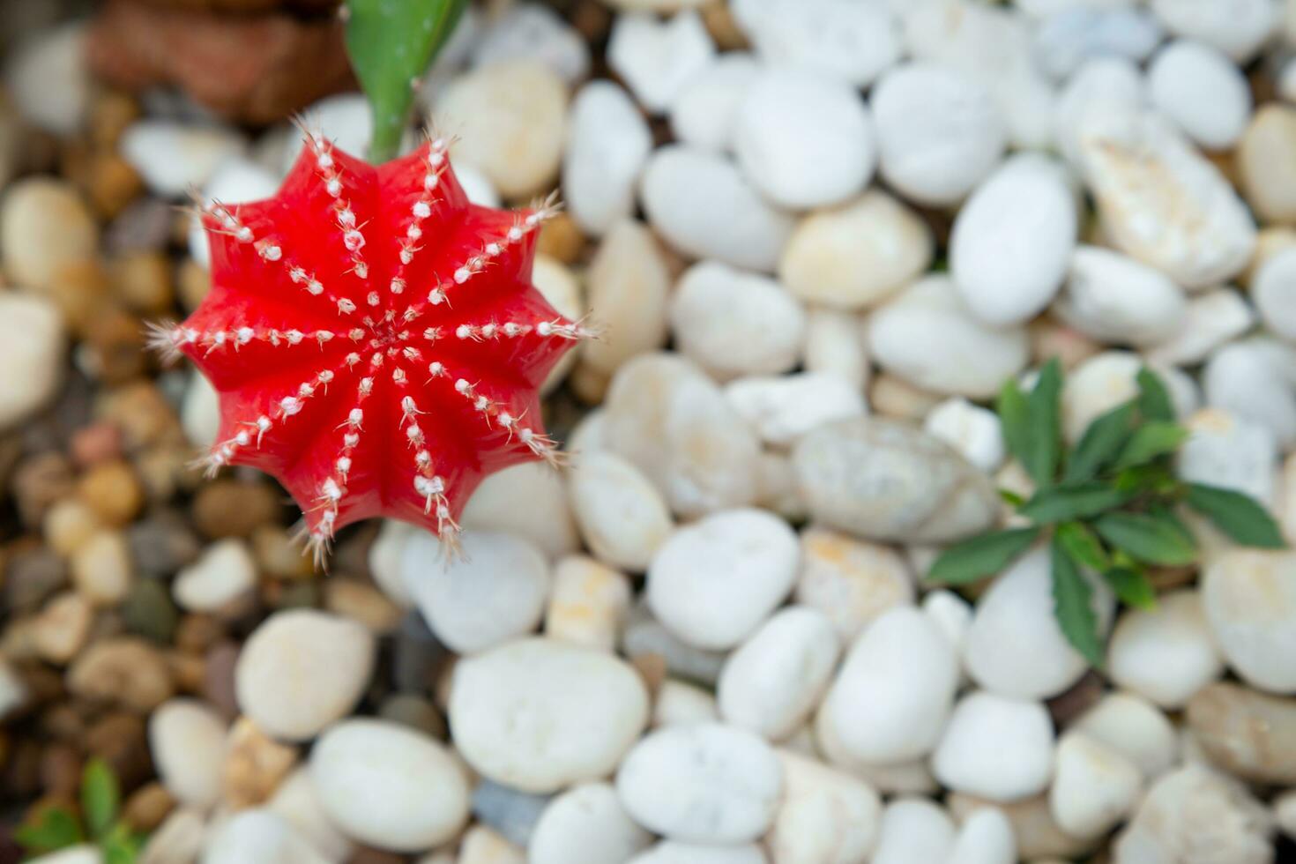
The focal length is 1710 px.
### What length does the small brown stone at (122,674) have in cm? Roughly is fine. Just the number.
2

### Can you estimate how long the green leaflet at (1075,607) is in cm? Roughly is fine. Just the number.
2

### How wide is the small green plant at (1102,504), so I know how far to open the claw in cm? Roughly is fine. Just the number.
5

### For the smooth white stone at (545,714) and the star-shaped cactus crown, which is farther from the camera?
smooth white stone

